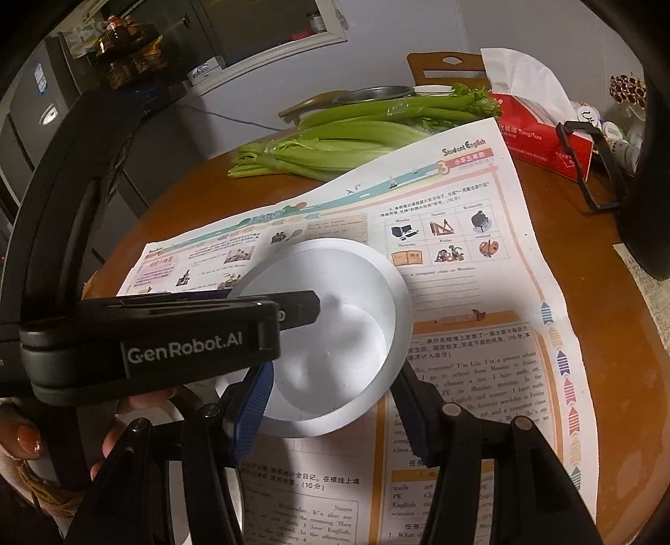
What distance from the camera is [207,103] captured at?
3.155 ft

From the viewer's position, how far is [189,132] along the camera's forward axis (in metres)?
1.051

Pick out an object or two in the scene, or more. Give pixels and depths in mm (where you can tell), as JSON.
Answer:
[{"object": "celery", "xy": [356, 134], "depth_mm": 252}, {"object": "newspaper sheet", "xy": [482, 294], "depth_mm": 162}, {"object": "desk", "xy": [628, 356]}]

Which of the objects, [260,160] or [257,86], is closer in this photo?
[260,160]

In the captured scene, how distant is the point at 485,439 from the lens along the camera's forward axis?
0.210ft

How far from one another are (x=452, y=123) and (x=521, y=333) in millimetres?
239

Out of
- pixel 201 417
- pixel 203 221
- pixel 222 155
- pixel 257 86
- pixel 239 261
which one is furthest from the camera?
pixel 257 86

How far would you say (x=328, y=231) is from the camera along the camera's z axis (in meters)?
0.246

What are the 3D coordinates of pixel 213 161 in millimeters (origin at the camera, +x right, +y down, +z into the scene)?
(-336, -373, 604)

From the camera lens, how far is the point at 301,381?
0.494 feet

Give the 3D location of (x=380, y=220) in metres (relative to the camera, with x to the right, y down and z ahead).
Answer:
(0.046, -0.069, 0.236)

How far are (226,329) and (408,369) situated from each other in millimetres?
73

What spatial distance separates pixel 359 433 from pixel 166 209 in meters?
0.595

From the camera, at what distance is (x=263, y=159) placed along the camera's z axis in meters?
0.360

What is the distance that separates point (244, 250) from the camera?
267 millimetres

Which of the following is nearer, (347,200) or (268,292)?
(268,292)

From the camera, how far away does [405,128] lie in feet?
0.689

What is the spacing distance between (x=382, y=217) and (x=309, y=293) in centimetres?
13.3
